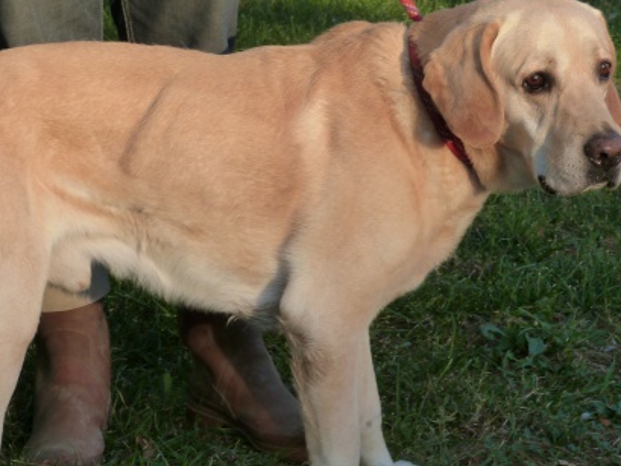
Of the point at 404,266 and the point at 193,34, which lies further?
the point at 193,34

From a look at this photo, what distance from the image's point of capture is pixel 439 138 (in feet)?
8.71

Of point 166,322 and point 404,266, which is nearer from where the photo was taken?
point 404,266

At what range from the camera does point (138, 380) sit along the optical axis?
338 cm

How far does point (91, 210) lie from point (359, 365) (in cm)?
70

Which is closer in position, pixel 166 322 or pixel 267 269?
pixel 267 269

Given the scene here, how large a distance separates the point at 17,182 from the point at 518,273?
1961 millimetres

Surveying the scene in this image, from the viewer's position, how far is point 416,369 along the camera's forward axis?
3.41 meters

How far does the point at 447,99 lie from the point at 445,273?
4.91ft

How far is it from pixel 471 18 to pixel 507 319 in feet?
4.32

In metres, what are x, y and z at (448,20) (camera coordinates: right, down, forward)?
(0.31, -0.48, 2.71)

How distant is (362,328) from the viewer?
2647 mm

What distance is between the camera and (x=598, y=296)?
12.6 feet

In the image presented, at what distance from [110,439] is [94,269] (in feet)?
1.49

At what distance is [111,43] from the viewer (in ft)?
9.07

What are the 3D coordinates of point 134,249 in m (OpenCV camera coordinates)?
(-0.41, 0.04, 2.77)

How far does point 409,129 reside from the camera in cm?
265

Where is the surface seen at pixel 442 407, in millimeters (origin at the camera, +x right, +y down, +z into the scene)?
(362, 478, 3233)

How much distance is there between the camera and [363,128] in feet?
8.66

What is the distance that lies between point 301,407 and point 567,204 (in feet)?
6.69

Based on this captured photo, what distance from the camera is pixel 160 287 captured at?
281 cm
